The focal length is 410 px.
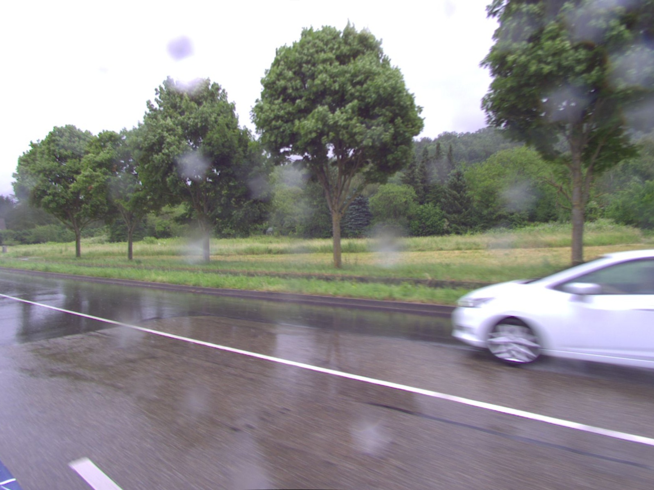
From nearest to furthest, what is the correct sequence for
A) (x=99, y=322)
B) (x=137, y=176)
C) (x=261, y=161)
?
(x=261, y=161)
(x=137, y=176)
(x=99, y=322)

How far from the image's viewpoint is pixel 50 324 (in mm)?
31859

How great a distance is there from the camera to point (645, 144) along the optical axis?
13.9 meters

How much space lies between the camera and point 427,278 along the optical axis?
15150 mm

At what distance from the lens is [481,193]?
64751 mm

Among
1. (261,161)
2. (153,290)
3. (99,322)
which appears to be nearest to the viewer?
(153,290)

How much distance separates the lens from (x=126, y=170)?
103 feet

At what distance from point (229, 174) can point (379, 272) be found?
10136mm

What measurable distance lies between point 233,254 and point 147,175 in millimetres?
14748

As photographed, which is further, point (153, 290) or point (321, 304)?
point (153, 290)

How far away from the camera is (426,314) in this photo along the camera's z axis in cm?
993

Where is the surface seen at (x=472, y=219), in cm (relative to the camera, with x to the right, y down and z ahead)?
(2241, -378, 6495)

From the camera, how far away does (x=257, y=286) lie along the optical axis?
43.6 feet

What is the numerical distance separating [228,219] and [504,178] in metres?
55.2

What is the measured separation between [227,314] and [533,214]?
59505 mm

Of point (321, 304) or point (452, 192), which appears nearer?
point (321, 304)

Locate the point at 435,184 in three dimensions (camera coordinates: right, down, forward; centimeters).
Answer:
(1779, -970, 6846)

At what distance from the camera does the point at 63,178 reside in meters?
35.0

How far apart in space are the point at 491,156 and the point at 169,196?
57144 millimetres

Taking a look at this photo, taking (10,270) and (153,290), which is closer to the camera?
(153,290)

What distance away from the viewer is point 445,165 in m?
74.0

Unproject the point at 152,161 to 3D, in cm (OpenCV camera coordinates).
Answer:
(-964, -451, 2185)

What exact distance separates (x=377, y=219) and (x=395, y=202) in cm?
471
